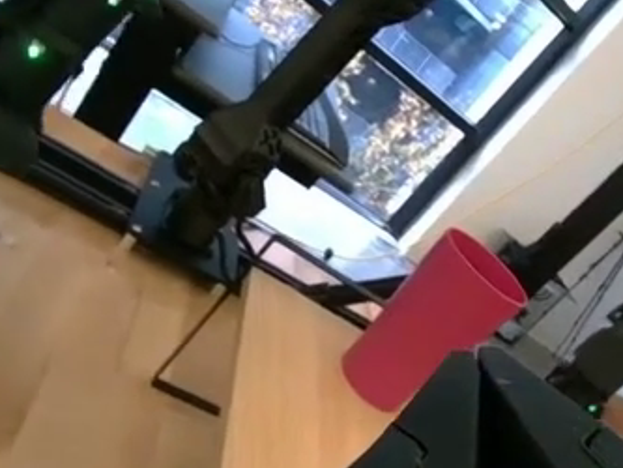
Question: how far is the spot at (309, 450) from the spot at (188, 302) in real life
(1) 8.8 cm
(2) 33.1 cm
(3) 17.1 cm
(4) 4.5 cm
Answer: 2

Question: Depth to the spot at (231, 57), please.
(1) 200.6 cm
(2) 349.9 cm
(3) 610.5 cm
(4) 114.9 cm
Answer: 4

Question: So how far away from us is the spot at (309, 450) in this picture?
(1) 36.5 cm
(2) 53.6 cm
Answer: 1

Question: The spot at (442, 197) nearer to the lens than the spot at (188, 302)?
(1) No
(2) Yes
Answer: 1

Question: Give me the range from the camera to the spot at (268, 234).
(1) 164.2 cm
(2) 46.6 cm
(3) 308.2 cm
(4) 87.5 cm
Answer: 4

